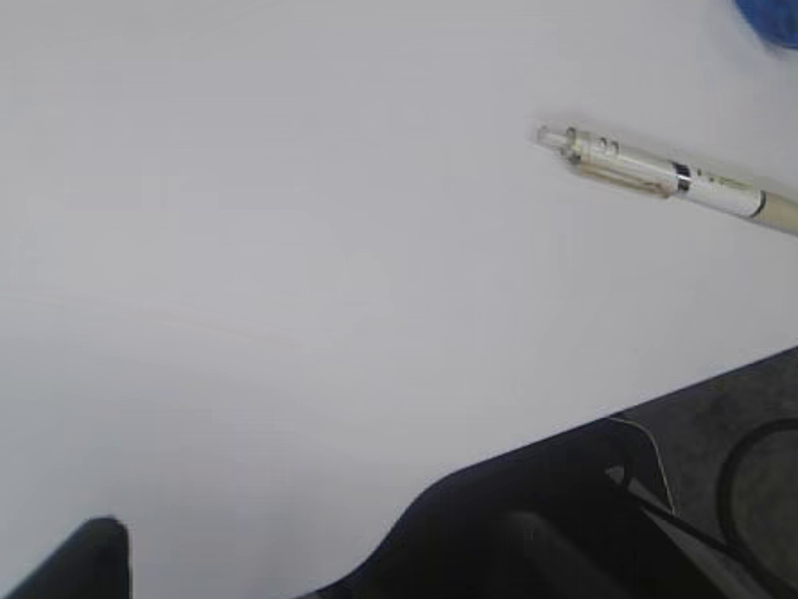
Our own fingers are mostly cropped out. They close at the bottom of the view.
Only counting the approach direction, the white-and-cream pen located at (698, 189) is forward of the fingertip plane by 25.1 centimeters.
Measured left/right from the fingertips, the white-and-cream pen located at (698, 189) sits 15.6 centimeters to the right.
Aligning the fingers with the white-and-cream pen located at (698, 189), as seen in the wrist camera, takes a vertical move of 0.5 centimeters up.
